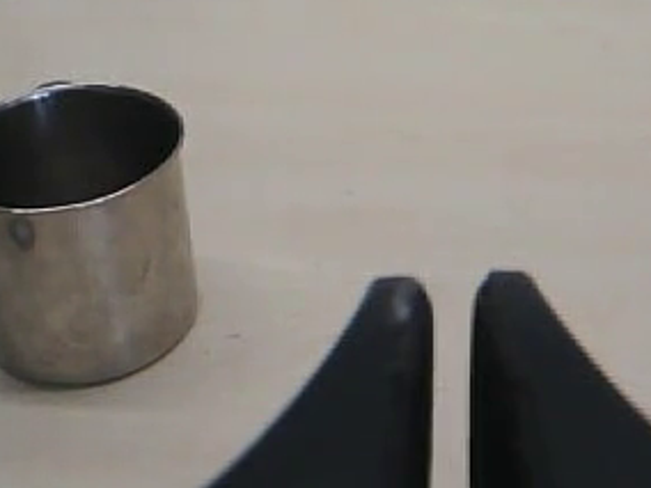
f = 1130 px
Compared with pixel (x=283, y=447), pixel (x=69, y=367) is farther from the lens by 32.7 cm.
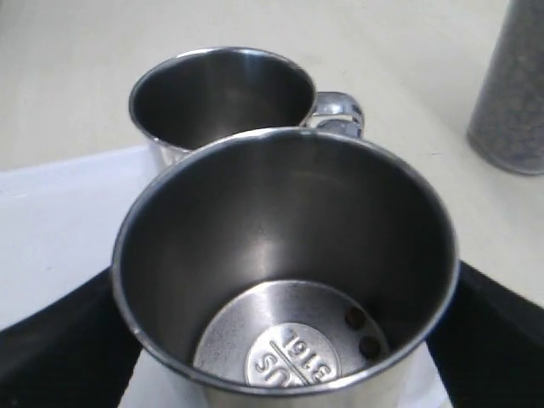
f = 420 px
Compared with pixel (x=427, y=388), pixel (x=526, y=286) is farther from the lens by 4.2 cm.
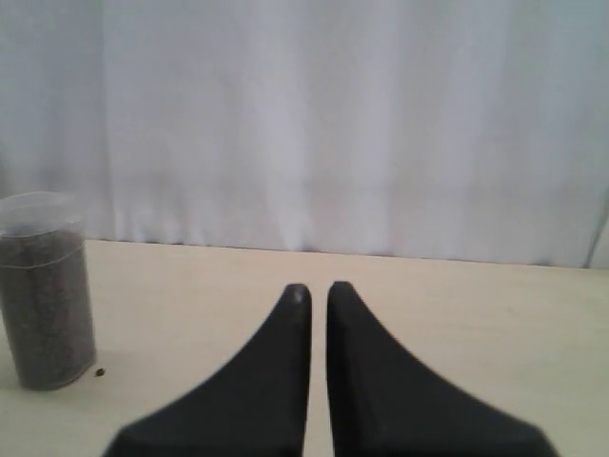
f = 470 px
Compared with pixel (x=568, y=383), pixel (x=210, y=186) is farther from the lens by 25.7 cm.
